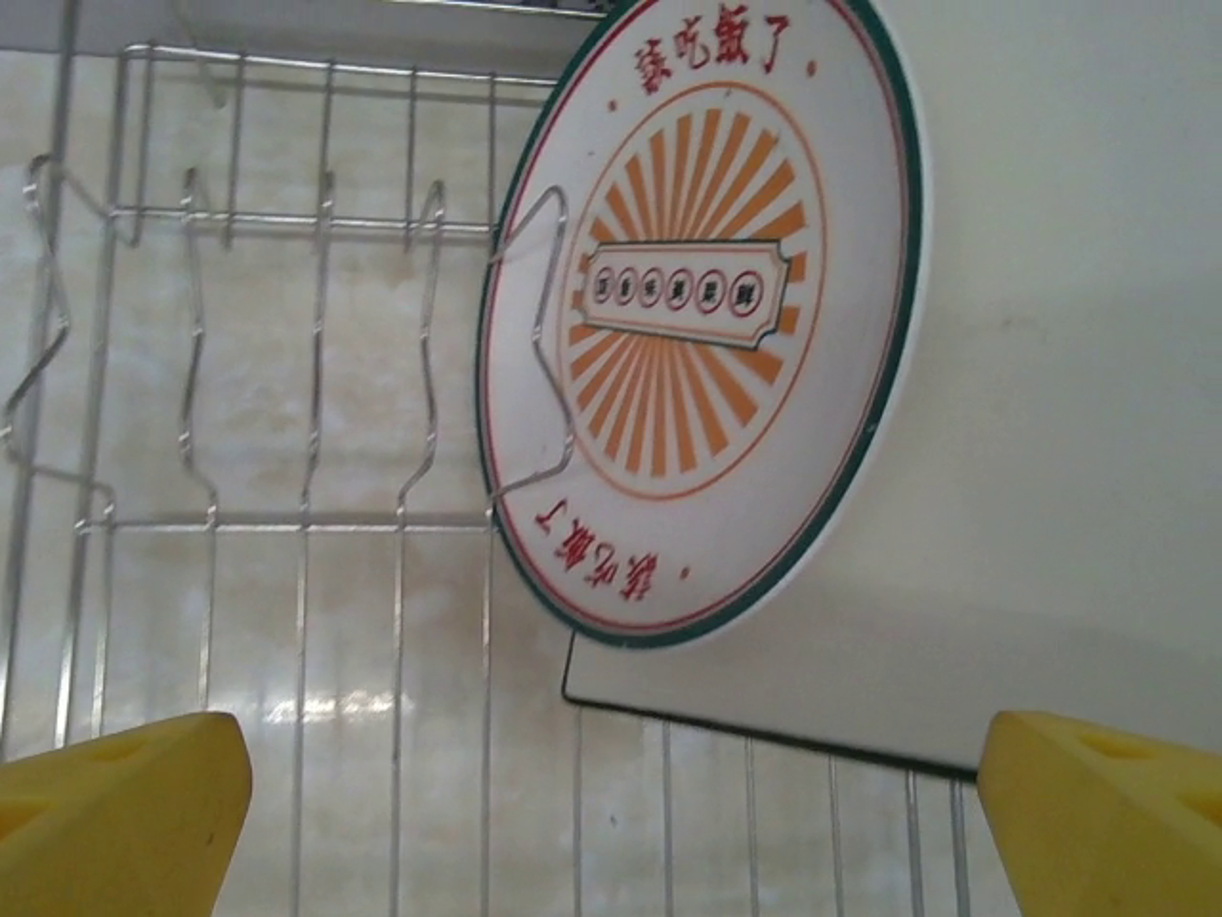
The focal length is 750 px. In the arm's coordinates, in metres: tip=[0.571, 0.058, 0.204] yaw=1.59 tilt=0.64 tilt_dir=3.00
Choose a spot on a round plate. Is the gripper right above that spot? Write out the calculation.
Round plate: at (732, 151)
Going straight down, the gripper lands at: (553, 655)
Gap right in the image ≈ 0.040 m
Gap up in the image ≈ 0.130 m
Image right, in the arm's axes = (cos(yaw), sin(yaw)) = (cos(1.59), sin(1.59)) = (-0.019, 1.000)
Image up, in the arm's axes = (-sin(yaw), cos(yaw)) = (-1.000, -0.019)
Move = gap right × image right + gap up × image up = 0.040 × (-0.019, 1.000) + 0.130 × (-1.000, -0.019) = (-0.131, 0.038) m
New position = tip + move = (0.571, 0.058) + (-0.131, 0.038) = (0.440, 0.096) m
Distance to move = √((-0.131)² + 0.038²) = 0.136 m
Lined up (within 0.02 m)? 0.136 ≥ 0.02, so no
